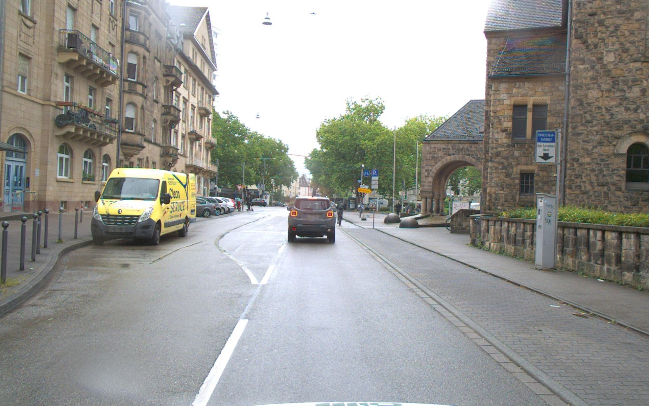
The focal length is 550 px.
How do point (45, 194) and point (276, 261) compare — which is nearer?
point (276, 261)

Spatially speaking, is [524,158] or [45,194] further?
[45,194]

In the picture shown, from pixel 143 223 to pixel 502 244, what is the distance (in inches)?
443

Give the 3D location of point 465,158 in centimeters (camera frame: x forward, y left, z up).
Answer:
(4673, -1164, 334)

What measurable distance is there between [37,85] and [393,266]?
2278 centimetres

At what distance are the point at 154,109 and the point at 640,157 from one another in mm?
38186

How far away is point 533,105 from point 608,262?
13.7m

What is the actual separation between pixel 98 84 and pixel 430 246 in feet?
81.2

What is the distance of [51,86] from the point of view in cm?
2818

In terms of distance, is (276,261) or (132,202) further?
(132,202)

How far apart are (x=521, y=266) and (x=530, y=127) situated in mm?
11810

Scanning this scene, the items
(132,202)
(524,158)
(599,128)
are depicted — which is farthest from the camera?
(524,158)

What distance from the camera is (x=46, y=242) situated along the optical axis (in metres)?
14.1

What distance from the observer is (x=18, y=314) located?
6.97 m

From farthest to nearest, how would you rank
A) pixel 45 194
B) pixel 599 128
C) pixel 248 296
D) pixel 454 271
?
pixel 45 194 → pixel 599 128 → pixel 454 271 → pixel 248 296

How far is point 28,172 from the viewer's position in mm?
27320

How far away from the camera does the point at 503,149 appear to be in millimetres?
23814

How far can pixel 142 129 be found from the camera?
138 feet

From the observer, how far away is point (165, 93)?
52.2 m

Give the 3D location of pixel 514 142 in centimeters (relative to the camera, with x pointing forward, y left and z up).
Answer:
(2364, -800, 234)

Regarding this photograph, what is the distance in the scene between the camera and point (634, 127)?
65.0 ft

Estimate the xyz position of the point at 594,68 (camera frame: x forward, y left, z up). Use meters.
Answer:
(20.35, -9.88, 4.66)

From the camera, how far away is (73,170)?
103ft
